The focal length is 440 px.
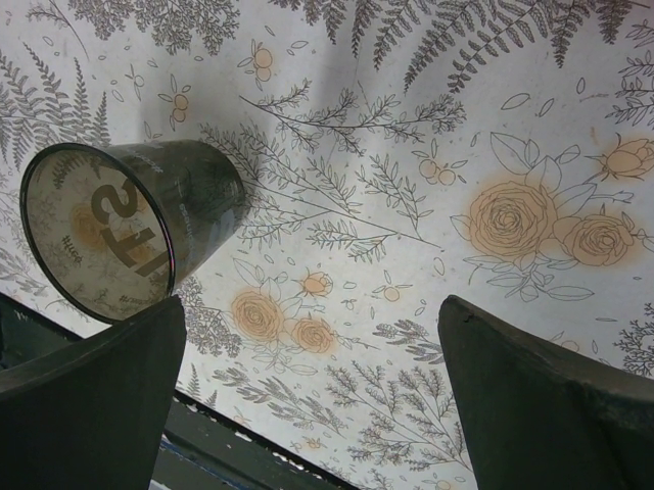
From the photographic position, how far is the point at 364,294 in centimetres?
26.9

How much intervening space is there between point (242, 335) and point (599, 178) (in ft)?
0.773

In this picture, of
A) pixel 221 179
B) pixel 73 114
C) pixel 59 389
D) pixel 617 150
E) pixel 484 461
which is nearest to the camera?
pixel 59 389

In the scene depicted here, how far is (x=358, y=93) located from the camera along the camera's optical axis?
8.93 inches

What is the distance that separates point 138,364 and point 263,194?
0.171 metres

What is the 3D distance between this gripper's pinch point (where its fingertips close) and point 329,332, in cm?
14.4

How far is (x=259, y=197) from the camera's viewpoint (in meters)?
0.269

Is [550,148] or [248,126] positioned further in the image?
[248,126]

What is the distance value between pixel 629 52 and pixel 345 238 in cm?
15.6

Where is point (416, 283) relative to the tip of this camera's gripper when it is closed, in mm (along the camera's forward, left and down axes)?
(106, -56, 2)

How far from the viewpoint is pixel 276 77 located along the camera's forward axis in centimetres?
23.8

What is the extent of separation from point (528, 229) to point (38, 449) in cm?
21.7

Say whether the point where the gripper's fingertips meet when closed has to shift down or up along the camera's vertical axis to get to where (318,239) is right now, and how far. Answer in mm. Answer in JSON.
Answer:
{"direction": "up", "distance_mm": 23}

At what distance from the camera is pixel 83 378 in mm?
83

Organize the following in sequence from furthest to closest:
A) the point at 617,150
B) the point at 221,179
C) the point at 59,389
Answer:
the point at 221,179
the point at 617,150
the point at 59,389

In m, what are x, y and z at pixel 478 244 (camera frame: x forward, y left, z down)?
(0.235, -0.080, 0.000)

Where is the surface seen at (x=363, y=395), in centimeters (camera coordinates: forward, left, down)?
(29.8, -2.4, 10.2)

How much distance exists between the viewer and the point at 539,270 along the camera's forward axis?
229 mm

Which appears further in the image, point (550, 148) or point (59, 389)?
point (550, 148)

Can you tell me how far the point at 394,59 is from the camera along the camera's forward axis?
0.706 ft

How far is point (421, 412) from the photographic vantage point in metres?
0.287

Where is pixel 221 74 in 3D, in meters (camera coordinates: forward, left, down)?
(0.247, 0.060, -0.096)

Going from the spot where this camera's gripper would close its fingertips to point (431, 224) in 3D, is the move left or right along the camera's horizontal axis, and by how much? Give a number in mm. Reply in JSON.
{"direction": "right", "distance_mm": 61}

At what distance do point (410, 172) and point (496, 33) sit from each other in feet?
0.240

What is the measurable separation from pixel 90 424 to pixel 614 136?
22.2 cm

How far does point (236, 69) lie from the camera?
24.4 centimetres

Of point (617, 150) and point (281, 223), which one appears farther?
point (281, 223)
